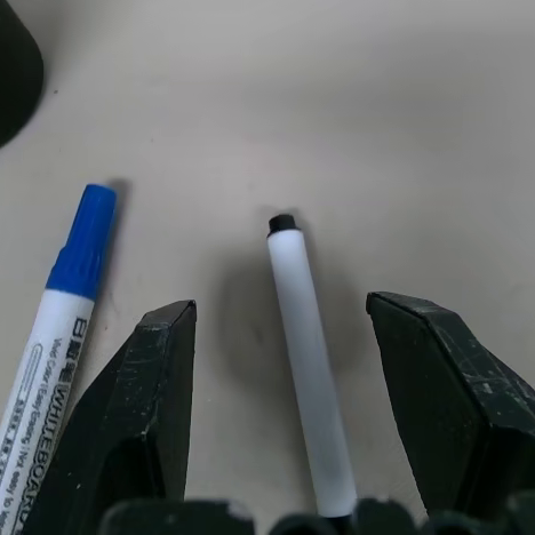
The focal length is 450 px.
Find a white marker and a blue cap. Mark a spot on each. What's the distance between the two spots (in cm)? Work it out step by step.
White marker: at (25, 442), depth ~ 11.5 cm
Blue cap: at (76, 272), depth ~ 12.5 cm
Offset in the image plane ~ 4.5 cm
Depth offset = 12.5 - 11.5 = 1.0 cm
Straight-line distance = sqrt(offset in the image plane**2 + depth offset**2) = sqrt(4.5**2 + 1.0**2) = 4.6 cm
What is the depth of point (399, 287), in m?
0.120
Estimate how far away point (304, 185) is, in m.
0.132
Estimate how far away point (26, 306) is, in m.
0.134
